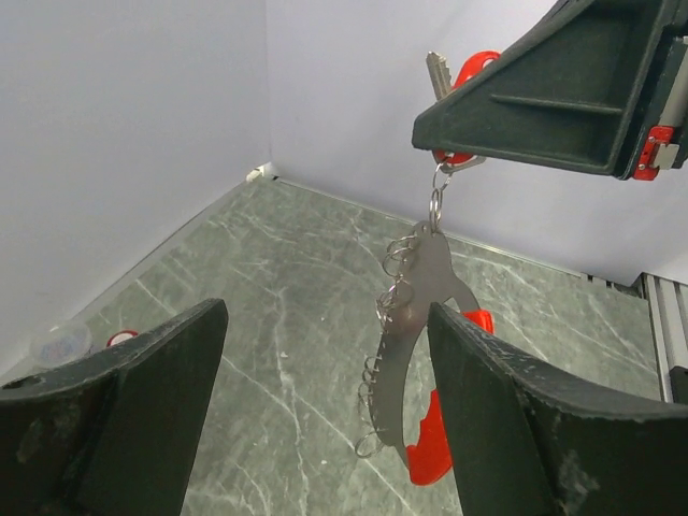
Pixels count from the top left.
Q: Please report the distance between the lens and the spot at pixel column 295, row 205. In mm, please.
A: 764 mm
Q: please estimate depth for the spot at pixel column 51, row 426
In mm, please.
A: 61 mm
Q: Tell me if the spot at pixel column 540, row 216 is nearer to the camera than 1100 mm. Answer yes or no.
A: Yes
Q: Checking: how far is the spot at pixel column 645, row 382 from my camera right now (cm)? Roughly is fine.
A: 54 cm
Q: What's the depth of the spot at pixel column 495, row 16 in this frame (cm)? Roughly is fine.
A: 56 cm
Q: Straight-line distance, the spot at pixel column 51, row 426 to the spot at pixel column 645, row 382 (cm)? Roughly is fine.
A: 66 cm
